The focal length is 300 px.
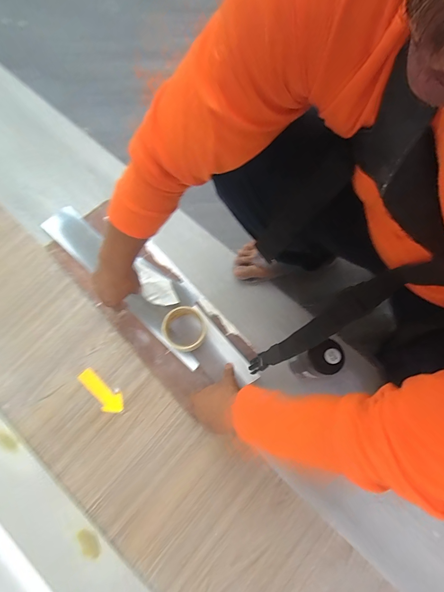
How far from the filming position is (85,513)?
1.918 ft

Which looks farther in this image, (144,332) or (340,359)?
(144,332)

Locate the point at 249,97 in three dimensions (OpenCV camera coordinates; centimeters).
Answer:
(2.4, -17.1, 25.8)

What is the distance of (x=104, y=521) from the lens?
0.581 m

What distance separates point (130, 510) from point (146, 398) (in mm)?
206

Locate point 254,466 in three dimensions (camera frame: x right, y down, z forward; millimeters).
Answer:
(66, 342, 609)

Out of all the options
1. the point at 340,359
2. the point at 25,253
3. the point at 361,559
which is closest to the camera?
the point at 340,359

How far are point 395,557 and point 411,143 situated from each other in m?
0.713

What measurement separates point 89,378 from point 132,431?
150mm

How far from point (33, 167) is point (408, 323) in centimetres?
97.4

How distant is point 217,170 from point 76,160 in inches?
26.68

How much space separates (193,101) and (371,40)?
0.531 feet

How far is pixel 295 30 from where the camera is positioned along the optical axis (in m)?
0.205

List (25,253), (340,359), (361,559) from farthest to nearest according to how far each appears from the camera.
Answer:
(25,253), (361,559), (340,359)

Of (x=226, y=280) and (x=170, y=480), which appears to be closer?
(x=170, y=480)

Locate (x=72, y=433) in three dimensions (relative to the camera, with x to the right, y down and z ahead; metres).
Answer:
(-0.311, 0.286, 0.630)

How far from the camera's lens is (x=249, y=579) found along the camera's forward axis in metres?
0.554

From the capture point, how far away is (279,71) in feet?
0.766

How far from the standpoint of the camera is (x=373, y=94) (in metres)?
0.222

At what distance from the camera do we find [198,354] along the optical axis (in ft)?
2.196

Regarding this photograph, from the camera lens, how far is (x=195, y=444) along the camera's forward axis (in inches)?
24.65

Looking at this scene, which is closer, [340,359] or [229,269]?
[340,359]

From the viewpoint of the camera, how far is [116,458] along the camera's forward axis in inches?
24.22
